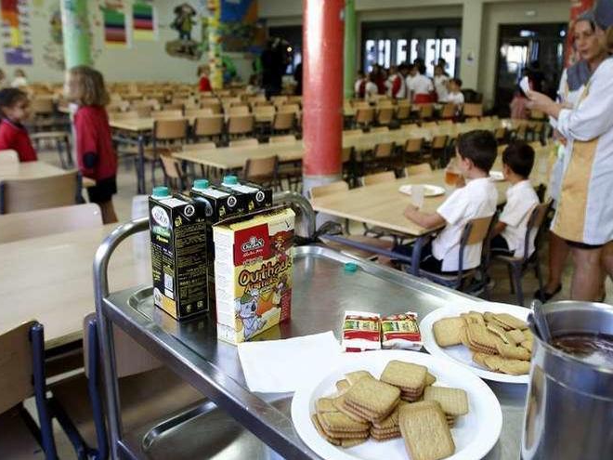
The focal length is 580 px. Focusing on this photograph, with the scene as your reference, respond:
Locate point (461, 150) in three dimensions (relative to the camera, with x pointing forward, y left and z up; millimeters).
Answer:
(2889, -783, 404)

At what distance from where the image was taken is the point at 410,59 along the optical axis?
1529 cm

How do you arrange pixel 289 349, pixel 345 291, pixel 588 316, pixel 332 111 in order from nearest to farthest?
1. pixel 588 316
2. pixel 289 349
3. pixel 345 291
4. pixel 332 111

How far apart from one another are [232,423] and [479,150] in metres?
1.97

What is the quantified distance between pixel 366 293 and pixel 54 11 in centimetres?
1627

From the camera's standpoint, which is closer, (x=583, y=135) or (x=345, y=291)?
(x=345, y=291)

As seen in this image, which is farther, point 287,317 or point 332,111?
point 332,111

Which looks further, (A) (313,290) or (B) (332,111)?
(B) (332,111)

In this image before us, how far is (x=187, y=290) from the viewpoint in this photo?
116cm

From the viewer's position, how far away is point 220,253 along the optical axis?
108 cm

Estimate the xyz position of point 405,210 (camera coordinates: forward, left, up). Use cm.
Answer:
(304, -52, 10)

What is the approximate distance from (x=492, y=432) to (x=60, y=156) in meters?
8.12

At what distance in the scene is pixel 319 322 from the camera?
47.3 inches

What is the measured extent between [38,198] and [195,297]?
2616mm

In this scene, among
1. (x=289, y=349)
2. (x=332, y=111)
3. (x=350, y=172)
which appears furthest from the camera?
(x=350, y=172)

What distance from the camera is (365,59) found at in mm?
16277

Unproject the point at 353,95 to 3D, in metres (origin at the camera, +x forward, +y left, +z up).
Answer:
(13.29, -1.09, 3.10)

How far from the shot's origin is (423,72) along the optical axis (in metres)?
13.0

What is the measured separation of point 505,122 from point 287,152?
414 cm

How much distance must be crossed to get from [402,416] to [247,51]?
63.1 feet

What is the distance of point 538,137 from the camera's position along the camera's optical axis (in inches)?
362

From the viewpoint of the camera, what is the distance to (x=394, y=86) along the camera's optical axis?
12872 mm

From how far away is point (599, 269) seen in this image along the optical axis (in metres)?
2.71
